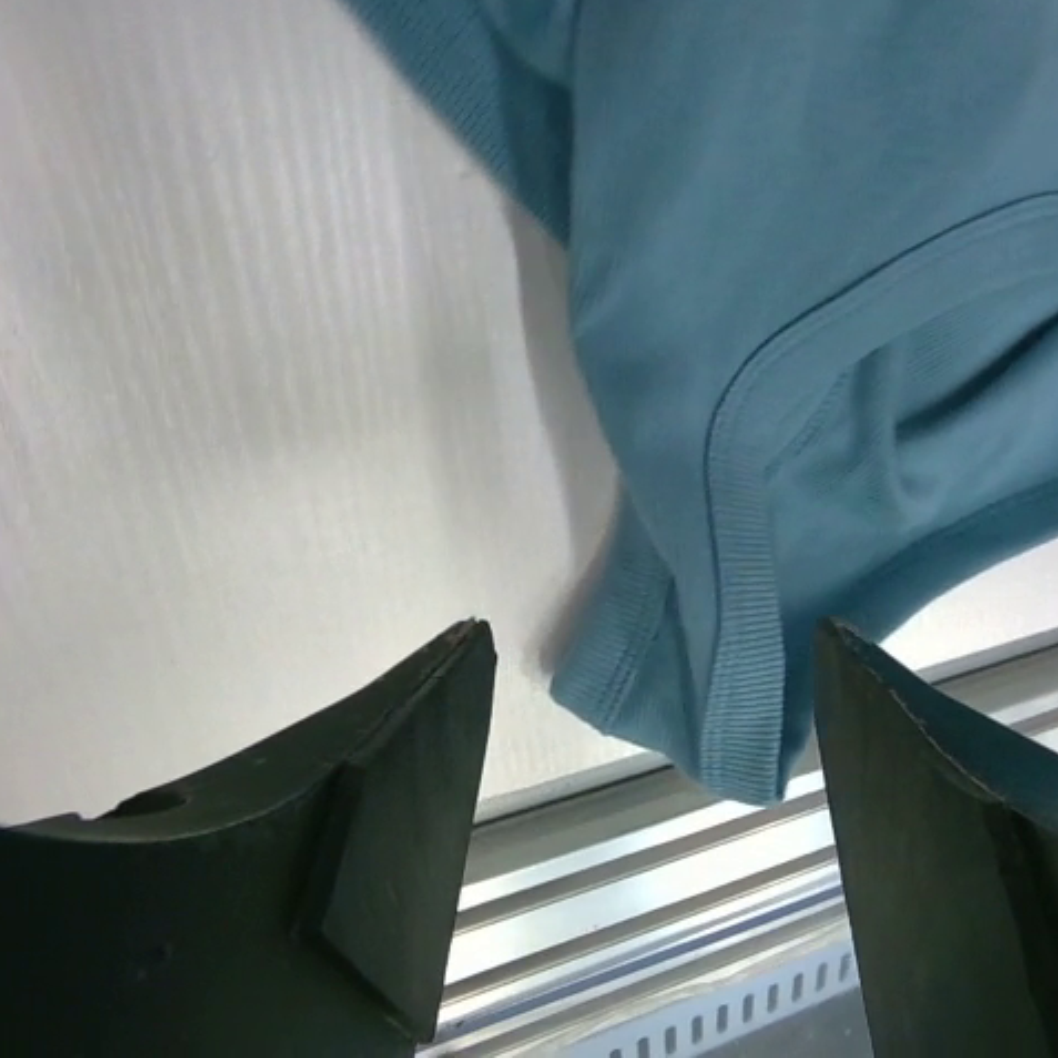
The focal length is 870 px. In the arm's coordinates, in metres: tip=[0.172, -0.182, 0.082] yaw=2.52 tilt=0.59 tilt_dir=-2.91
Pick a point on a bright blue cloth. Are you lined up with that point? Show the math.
Bright blue cloth: at (901, 242)
Going straight down, the gripper lands at: (533, 491)
Offset right in the image ≈ 0.079 m
Offset up in the image ≈ 0.056 m
Image right, in the arm's axes = (cos(yaw), sin(yaw)) = (cos(2.52), sin(2.52)) = (-0.813, 0.582)
Image up, in the arm's axes = (-sin(yaw), cos(yaw)) = (-0.582, -0.813)
Move = offset right * image right + offset up * image up = 0.079 * (-0.813, 0.582) + 0.056 * (-0.582, -0.813) = (-0.097, 0.000) m
Goal = tip + move = (0.172, -0.182) + (-0.097, 0.000) = (0.075, -0.182) m
Distance to move = sqrt((-0.097)^2 + 0.000^2) = 0.097 m
Lined up (within 0.02 m)? 0.097 >= 0.02, so no
